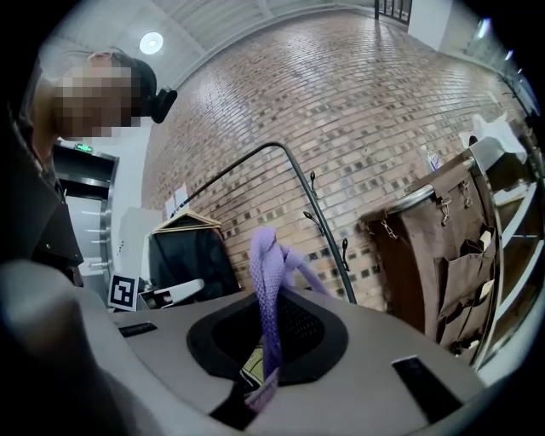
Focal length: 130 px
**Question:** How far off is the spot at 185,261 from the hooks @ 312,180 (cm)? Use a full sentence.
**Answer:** Between the hooks @ 312,180 and the spot at 185,261, the distance is 79.6 cm.

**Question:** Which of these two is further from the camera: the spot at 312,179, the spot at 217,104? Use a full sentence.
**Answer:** Ranking the spot at 312,179 and the spot at 217,104 by depth, the farther comes out as the spot at 217,104.

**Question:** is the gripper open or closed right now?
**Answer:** I can't tell for sure, since the jaws aren't clearly visible in this view.

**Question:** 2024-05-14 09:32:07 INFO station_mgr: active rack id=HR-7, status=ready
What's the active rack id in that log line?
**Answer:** HR-7

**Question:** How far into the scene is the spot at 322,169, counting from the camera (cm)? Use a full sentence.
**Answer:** The spot at 322,169 lies at roughly 68.8 cm from the camera.

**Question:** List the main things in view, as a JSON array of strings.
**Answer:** ["person in dark cap", "purple strap or cord", "black metal rail", "wooden hanger with dark item", "brown fabric organizer with pockets", "black and white square marker", "brick-patterned surface", "round ceiling light"]

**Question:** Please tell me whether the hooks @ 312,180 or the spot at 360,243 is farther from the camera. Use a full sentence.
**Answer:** Comparing the hooks @ 312,180 with the spot at 360,243, the object at greater depth is the spot at 360,243.

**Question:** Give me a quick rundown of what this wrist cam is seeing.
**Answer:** It's a fisheye view of an indoor space with a brick-patterned surface, a black metal rail and a dark item on a wooden hanger. A purple strap or cord is in front of the gripper, and a brown fabric organizer with pockets is on the right. A person with a blurred face and a dark cap is at the upper left.

